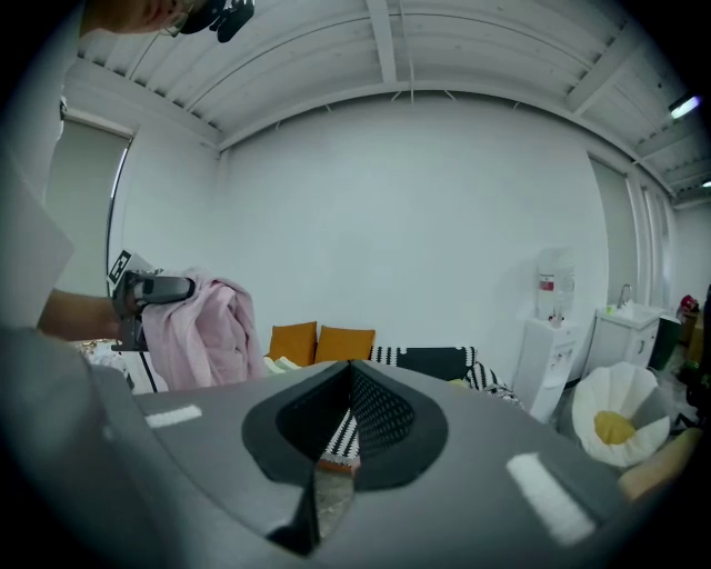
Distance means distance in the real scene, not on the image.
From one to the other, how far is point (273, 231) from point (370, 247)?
93.7 centimetres

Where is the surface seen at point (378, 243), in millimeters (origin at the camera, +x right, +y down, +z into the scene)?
(206, -298, 1295)

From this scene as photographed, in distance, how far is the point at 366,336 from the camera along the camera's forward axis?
1.283m

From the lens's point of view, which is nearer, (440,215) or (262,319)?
(440,215)

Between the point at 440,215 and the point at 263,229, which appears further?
the point at 263,229

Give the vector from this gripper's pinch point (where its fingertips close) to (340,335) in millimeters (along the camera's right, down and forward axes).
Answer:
(-86, 377, 1206)

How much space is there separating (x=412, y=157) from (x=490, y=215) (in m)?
0.800

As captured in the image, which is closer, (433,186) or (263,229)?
(433,186)

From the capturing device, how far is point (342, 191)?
1.336 meters

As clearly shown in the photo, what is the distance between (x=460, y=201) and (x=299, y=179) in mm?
1434

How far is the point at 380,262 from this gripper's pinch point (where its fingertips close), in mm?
1229

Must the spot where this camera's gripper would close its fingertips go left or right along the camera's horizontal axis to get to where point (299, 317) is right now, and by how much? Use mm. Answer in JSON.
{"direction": "left", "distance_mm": 467}

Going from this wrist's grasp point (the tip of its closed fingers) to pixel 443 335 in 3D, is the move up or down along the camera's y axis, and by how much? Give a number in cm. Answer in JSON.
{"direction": "down", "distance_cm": 37.1}

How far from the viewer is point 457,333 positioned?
1.181 metres

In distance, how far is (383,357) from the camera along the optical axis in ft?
4.134

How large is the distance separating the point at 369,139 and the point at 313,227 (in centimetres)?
96.6

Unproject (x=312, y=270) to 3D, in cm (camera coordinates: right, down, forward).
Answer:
(-33.8, -9.6, 141.8)

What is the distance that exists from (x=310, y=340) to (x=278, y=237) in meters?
0.985

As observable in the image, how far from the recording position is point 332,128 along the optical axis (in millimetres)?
1318

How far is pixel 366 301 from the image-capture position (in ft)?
4.366

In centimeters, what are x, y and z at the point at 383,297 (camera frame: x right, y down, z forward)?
(24.9, 12.2, 130.0)

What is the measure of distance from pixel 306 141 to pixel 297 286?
1.467 metres

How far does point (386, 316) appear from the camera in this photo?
1301 mm

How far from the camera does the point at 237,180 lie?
158.5cm

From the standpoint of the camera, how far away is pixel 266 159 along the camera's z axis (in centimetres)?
149.4
